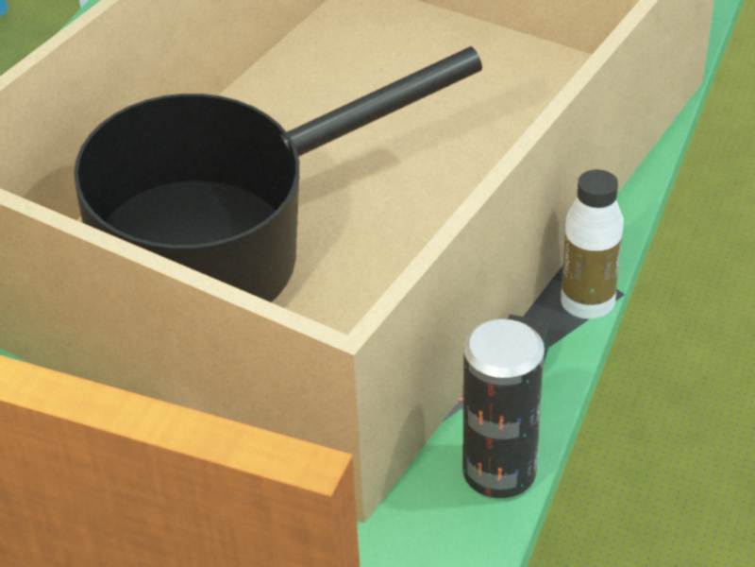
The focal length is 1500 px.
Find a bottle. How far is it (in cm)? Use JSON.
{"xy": [592, 247], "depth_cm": 113.9}
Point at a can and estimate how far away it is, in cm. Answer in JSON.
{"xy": [501, 407], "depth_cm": 99.2}
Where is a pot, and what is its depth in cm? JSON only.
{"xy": [224, 175], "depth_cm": 124.9}
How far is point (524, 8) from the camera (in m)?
1.46
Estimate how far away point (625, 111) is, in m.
1.24
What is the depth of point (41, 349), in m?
1.15
